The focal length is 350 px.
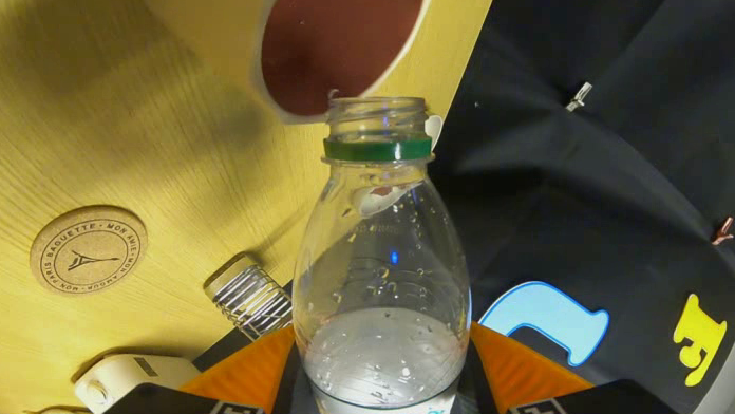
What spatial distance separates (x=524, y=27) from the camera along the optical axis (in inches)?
29.81

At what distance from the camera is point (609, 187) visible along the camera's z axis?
790 millimetres

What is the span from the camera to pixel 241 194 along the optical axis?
0.33 metres

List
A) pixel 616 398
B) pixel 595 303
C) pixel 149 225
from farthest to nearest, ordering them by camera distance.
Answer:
pixel 595 303 > pixel 149 225 > pixel 616 398

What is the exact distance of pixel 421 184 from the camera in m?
0.10

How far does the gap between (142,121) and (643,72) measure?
3.284 ft

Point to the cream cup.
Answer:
(297,4)

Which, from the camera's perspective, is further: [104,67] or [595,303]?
[595,303]

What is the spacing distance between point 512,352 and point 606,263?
0.76 metres

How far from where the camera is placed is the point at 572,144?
2.732 ft

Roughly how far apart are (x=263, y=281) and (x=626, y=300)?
773 millimetres

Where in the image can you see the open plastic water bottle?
[381, 284]

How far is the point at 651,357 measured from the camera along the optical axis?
539 millimetres

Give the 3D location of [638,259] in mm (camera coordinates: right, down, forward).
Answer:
(677, 169, 671)

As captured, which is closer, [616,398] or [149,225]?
[616,398]

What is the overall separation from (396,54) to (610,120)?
37.74 inches

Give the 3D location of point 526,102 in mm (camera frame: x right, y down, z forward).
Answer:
(457, -339, 882)

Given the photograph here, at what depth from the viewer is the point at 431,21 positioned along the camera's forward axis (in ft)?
1.24

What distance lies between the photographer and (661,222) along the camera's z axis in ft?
2.41

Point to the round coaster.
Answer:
(88, 249)
